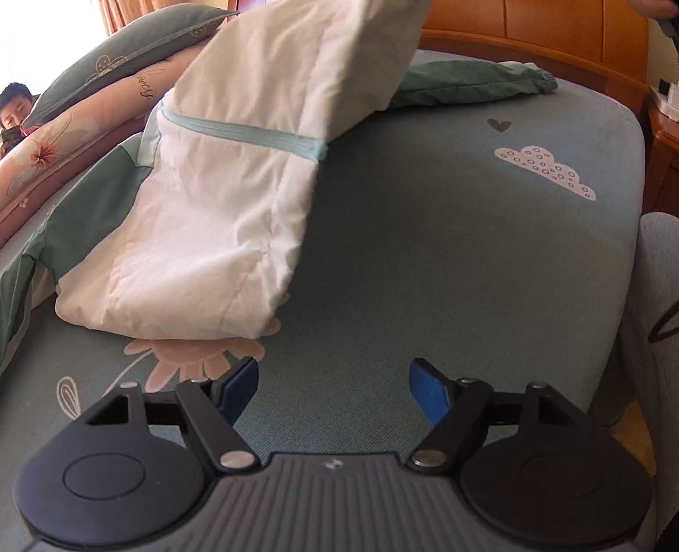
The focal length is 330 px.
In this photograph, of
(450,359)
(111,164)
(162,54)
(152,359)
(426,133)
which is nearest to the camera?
(450,359)

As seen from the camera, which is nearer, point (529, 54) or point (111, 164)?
point (111, 164)

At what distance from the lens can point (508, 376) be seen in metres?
0.184

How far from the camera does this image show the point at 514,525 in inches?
1.47

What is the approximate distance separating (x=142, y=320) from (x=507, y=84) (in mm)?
587

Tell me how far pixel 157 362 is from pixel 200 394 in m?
0.179

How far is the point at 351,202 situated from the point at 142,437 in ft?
0.951

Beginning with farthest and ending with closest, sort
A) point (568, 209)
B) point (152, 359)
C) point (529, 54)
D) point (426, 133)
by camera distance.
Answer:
point (529, 54)
point (426, 133)
point (568, 209)
point (152, 359)

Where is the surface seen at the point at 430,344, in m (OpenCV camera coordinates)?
(0.061, 0.045, 0.209)

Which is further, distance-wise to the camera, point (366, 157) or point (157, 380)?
point (366, 157)

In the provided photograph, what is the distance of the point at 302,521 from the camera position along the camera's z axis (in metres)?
0.043

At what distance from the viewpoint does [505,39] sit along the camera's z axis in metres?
0.583

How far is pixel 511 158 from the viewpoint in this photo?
34.2 centimetres

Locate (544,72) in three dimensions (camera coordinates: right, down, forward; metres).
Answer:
(0.381, -0.382, 0.429)

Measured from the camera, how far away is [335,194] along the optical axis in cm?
33.3

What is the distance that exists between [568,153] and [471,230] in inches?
9.57

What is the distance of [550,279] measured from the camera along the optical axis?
225 millimetres

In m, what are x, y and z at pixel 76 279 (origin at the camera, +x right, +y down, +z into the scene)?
(-0.290, 0.001, 0.275)

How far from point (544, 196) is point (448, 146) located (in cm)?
13.8

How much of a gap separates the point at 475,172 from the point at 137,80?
859mm

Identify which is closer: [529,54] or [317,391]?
[317,391]

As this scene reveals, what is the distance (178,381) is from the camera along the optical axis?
0.706 ft

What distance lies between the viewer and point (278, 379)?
0.209 meters
